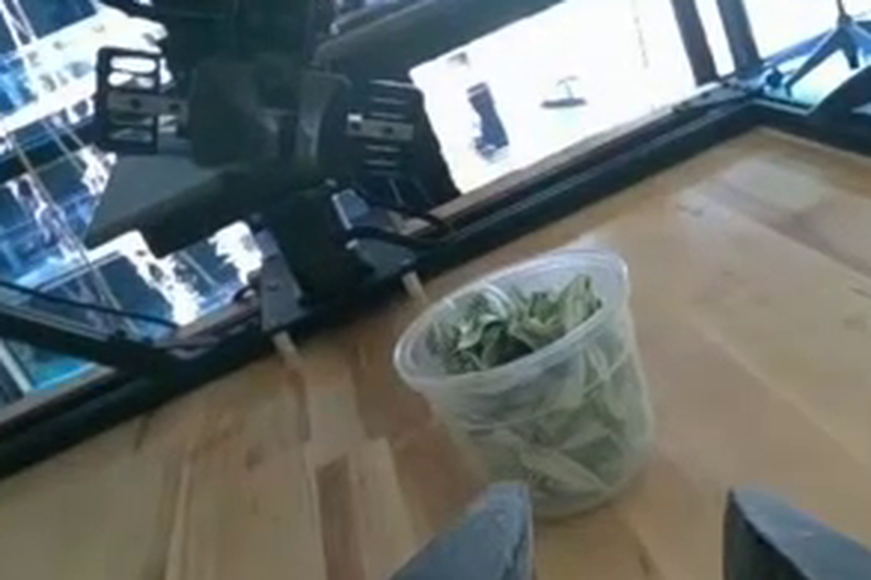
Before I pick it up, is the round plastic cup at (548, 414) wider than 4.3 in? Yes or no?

no

